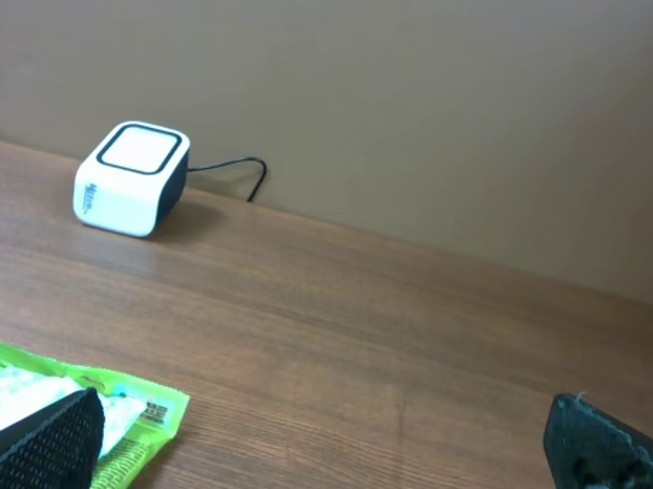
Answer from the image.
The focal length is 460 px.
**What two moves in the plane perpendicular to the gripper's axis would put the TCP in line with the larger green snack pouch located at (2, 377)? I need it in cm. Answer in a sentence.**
Go 18.0 cm to the left and 10.1 cm down.

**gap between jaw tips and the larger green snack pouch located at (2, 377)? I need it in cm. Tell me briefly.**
Approximately 24.3 cm.

